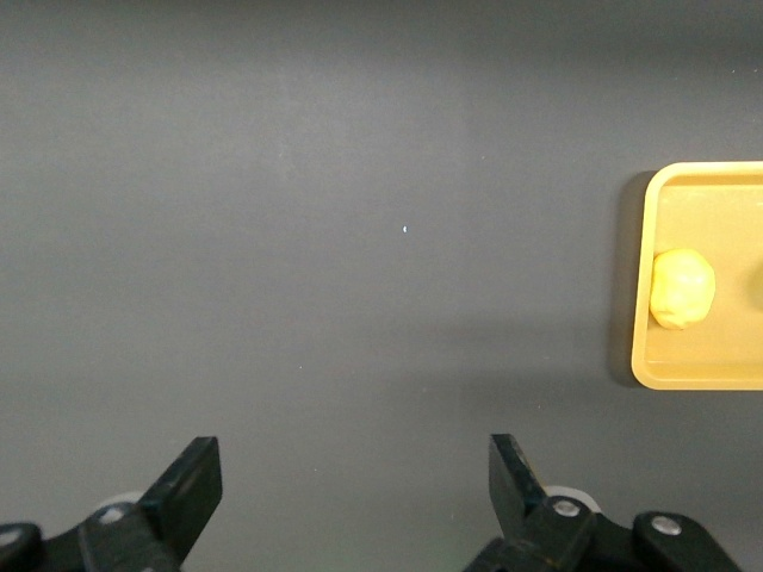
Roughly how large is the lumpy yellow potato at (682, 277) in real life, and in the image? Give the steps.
Actual span ~ 9.1 cm
Endpoints: (682, 249), (682, 328)
Span in the image = 328 - 249 = 79 px
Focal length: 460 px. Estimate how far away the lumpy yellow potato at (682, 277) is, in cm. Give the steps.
Depth = focal length * actual span / span in the image = 460 * 9.1 / 79 = 53.0 cm
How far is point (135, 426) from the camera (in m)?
0.614
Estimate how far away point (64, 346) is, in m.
0.601
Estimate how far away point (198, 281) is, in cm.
57.9
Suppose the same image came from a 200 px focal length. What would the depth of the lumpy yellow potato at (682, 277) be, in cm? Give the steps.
Depth = focal length * actual span / span in the image = 200 * 9.1 / 79 = 23.0 cm
